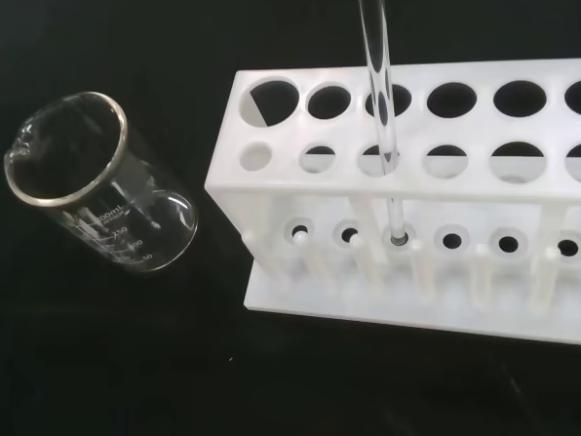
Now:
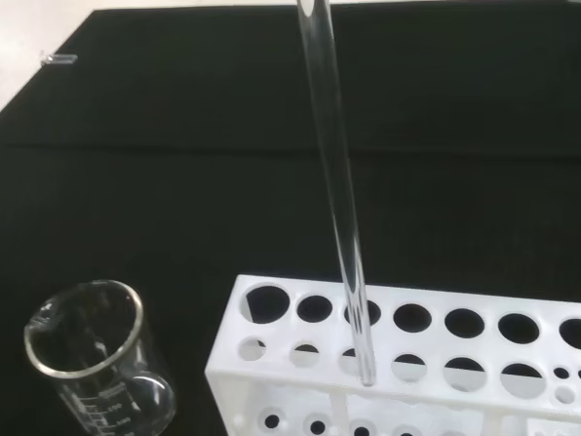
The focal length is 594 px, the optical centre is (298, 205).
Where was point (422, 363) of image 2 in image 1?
[463, 154]
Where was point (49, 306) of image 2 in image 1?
[29, 128]
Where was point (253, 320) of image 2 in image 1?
[263, 122]
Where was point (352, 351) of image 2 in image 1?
[375, 149]
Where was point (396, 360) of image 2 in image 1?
[429, 153]
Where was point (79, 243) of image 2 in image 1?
[77, 57]
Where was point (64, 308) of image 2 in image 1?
[48, 130]
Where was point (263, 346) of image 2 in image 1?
[269, 153]
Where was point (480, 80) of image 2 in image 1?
out of view
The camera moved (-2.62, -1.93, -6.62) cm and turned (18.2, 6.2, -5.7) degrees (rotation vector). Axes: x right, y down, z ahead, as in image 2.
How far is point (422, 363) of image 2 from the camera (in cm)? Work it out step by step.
In image 1: (463, 154)
Lens distortion: small
Without the rotation = (463, 154) rotated by (-18.2, -6.2, 5.7) degrees = (393, 358)
Parallax in x = 393 - 422 = -29 px
Pixels from centre = 393 - 298 = 95 px
Depth = (focal length · move right - pixels from centre · move ahead) / parallax = (594 · (-2.62) - 95 · (-6.62)) / (-29) = (-1556.28 - (-628.9)) / (-29) = -927.38 / (-29) = 32.0 cm
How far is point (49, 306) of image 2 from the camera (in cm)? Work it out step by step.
In image 1: (29, 128)
Lens distortion: small
Without the rotation = (29, 128) rotated by (-18.2, -6.2, 5.7) degrees = (-54, 288)
Parallax in x = -54 - 49 = -103 px
Pixels from centre = -54 - 298 = -352 px
Depth = (focal length · move right - pixels from centre · move ahead) / parallax = (594 · (-2.62) - (-352) · (-6.62)) / (-103) = (-1556.28 - 2330.24) / (-103) = -3886.52 / (-103) = 37.7 cm
